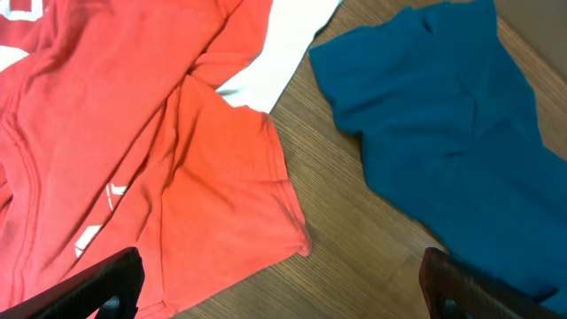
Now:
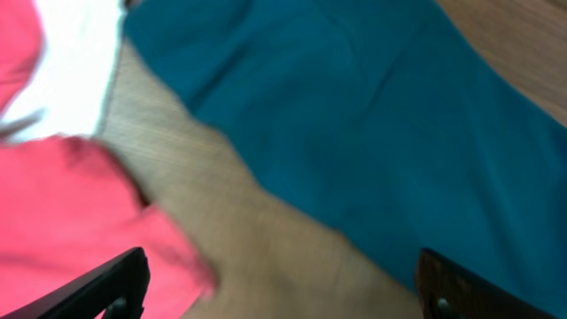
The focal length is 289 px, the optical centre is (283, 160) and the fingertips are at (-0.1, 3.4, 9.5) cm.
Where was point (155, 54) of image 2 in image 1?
[327, 76]
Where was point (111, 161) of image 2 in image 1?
[278, 137]
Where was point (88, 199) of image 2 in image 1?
[256, 157]
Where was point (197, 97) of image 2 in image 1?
[346, 113]
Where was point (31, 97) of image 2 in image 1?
[241, 78]
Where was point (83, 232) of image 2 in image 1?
[242, 178]
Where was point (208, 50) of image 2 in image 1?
[364, 84]
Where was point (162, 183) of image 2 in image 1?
[297, 164]
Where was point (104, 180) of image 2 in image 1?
[273, 148]
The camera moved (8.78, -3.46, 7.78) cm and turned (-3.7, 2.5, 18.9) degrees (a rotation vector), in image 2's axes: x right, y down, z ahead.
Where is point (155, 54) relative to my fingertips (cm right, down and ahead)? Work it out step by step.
Match in image 1: (327, 76)
Lens distortion: small
Corrected for the turn = (327, 76) rotated by (3.7, -2.5, -18.9) degrees = (282, 48)
Disparity in x = 282 - 155 = 127 px
Pixels from centre = 282 - 283 = -1 px
Depth = (focal length × move right - pixels from centre × move ahead) / disparity = (289 × 8.78 - (-1) × 7.78) / 127 = (2537.42 - (-7.78)) / 127 = 2545.2 / 127 = 20.0 cm
Right of the camera = (x - centre x) × depth / focal length = (155 - 283) × 20.0 / 289 = -8.9 cm
Down from the camera = (y - centre y) × depth / focal length = (54 - 160) × 20.0 / 289 = -7.3 cm
From the fingertips = (right, down, depth) - fingertips = (-8.9, -7.3, 20.0) - (-0.1, 3.4, 9.5) = (-8.8, -10.7, 10.5) cm
Would closing now pinch that exact spot? no
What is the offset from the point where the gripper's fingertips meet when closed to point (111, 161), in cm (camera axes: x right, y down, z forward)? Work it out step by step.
Match in image 1: (278, 137)
Lens distortion: small
Corrected for the turn = (278, 137) rotated by (3.7, -2.5, -18.9) degrees = (255, 123)
Disparity in x = 255 - 111 = 144 px
Pixels from centre = 255 - 283 = -28 px
Depth = (focal length × move right - pixels from centre × move ahead) / disparity = (289 × 8.78 - (-28) × 7.78) / 144 = (2537.42 - (-217.84)) / 144 = 2755.26 / 144 = 19.1 cm
Right of the camera ≈ -11.5 cm
Down from the camera ≈ 0.1 cm
From the fingertips = (right, down, depth) - fingertips = (-11.5, 0.1, 19.1) - (-0.1, 3.4, 9.5) = (-11.4, -3.3, 9.6) cm
Would closing now pinch that exact spot? no
